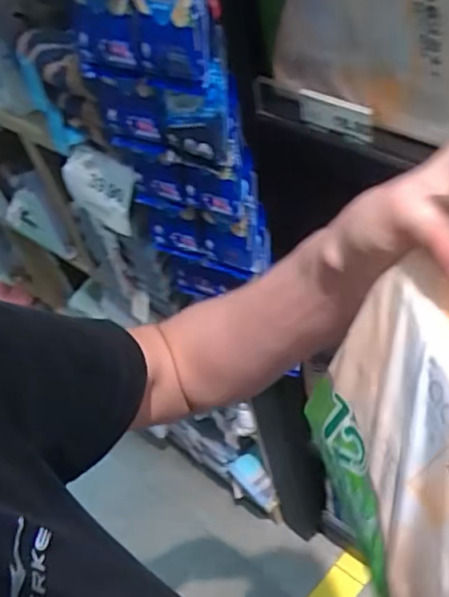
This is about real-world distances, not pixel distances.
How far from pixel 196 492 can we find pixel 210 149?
1207mm

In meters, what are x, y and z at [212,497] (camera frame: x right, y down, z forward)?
(-0.037, 0.593, 1.620)

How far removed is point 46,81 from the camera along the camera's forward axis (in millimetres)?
923

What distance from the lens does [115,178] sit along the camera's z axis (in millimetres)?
942

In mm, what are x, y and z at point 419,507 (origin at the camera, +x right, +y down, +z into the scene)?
(96, 104, 255)

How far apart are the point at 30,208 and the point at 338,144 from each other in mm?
871

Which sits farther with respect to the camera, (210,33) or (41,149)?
(41,149)

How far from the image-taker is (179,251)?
83.1 cm

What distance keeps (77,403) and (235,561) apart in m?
1.315

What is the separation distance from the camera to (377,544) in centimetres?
29.8

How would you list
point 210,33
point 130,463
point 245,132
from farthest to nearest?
point 130,463, point 245,132, point 210,33

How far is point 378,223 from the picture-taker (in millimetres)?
256

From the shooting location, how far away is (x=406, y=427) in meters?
0.259

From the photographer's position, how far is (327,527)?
53.61 inches

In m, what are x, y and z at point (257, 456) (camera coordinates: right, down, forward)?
(0.082, 0.405, 1.391)

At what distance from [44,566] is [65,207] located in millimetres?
985

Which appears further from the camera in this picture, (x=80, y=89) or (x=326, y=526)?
(x=326, y=526)

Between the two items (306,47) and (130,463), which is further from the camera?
(130,463)

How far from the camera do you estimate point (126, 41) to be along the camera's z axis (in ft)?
2.189

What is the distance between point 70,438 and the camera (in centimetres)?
33.8

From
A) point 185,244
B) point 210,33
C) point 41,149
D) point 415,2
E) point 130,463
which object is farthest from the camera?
point 130,463

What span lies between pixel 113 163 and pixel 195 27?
0.348 m

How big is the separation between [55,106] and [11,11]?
0.199 meters
